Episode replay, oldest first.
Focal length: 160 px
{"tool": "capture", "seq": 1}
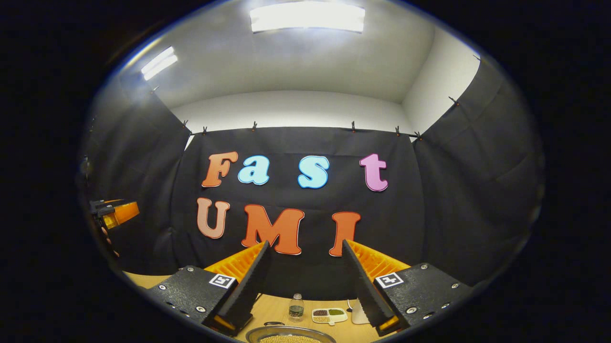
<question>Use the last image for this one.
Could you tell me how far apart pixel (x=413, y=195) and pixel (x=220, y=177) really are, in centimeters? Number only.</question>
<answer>128</answer>
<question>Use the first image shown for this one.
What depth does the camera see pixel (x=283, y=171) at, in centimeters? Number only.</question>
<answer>92</answer>
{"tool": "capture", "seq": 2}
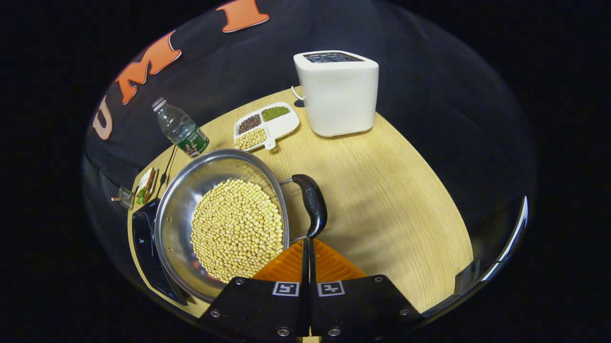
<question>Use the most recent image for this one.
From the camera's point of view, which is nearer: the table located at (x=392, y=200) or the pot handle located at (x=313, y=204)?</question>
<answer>pot handle</answer>
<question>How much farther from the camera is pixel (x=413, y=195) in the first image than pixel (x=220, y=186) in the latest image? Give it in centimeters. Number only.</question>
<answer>54</answer>
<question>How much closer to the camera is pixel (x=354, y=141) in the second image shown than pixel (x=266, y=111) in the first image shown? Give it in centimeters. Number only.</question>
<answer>173</answer>
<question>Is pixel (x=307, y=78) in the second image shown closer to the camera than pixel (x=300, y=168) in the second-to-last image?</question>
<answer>Yep</answer>
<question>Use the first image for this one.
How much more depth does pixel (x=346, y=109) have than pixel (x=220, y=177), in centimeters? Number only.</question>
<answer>112</answer>
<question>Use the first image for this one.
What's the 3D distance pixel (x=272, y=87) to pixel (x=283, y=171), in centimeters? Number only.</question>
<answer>208</answer>
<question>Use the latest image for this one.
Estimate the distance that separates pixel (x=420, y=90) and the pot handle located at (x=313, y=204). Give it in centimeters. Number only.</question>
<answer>64</answer>
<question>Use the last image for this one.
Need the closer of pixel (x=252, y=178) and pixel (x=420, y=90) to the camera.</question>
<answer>pixel (x=252, y=178)</answer>
